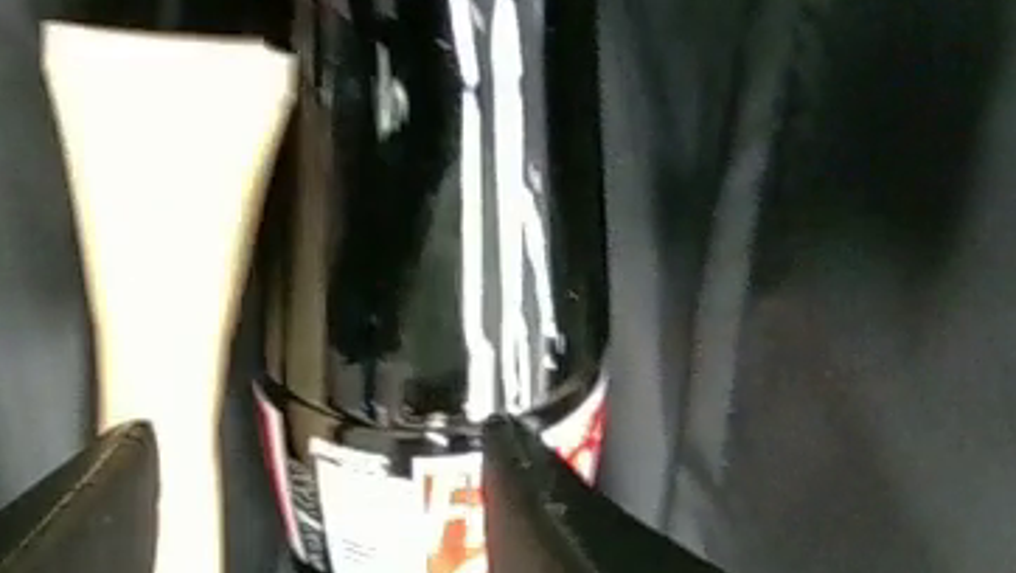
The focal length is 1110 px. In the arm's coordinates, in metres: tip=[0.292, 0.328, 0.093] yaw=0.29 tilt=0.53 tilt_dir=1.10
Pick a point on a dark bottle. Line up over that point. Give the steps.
Dark bottle: pixel (439, 290)
Going straight down, the gripper lands at: (258, 343)
Error right in the image ≈ 0.023 m
Error up in the image ≈ 0.013 m
Image right, in the arm's axes = (cos(yaw), sin(yaw)) = (cos(0.29), sin(0.29)) = (0.958, 0.286)
Image up, in the arm's axes = (-sin(yaw), cos(yaw)) = (-0.286, 0.958)
Move = error right · image right + error up · image up = 0.023 · (0.958, 0.286) + 0.013 · (-0.286, 0.958) = (0.018, 0.019) m
Goal = tip + move = (0.292, 0.328) + (0.018, 0.019) = (0.310, 0.347) m
Length of the move = √(0.018² + 0.019²) = 0.026 m
Lined up before moving (within 0.02 m)? 0.026 ≥ 0.02, so no
